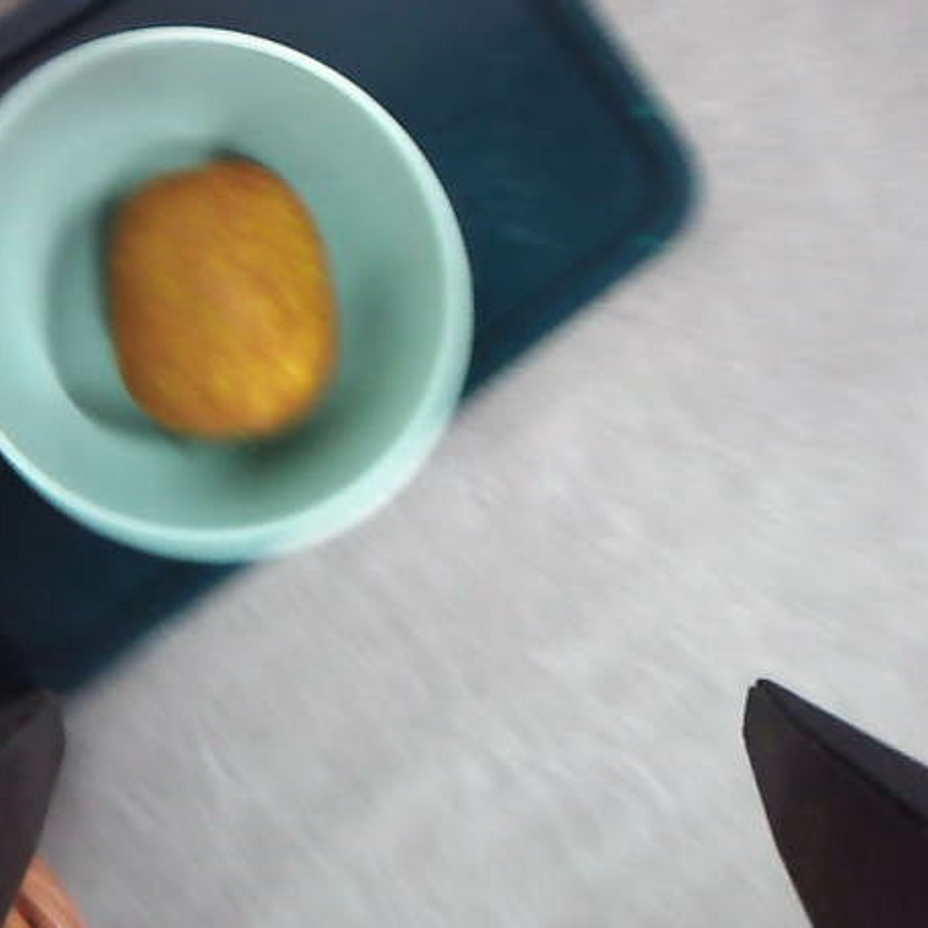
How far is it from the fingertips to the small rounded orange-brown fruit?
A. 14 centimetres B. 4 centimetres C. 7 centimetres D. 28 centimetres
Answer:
A. 14 centimetres
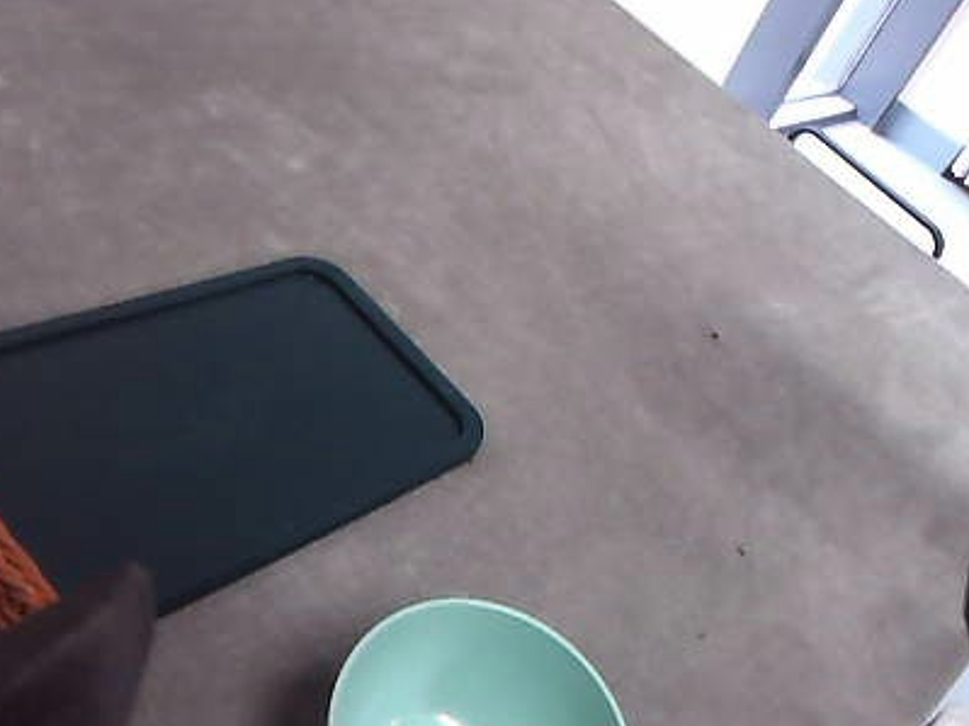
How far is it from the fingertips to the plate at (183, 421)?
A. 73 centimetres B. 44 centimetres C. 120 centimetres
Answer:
B. 44 centimetres
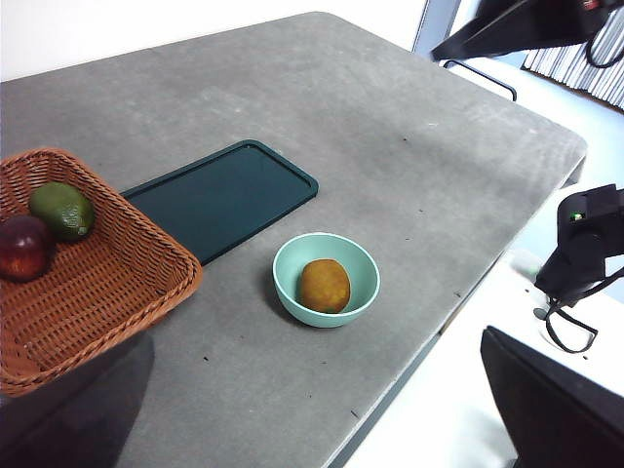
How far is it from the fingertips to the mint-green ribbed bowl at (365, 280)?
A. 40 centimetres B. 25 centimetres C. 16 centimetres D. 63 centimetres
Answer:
A. 40 centimetres
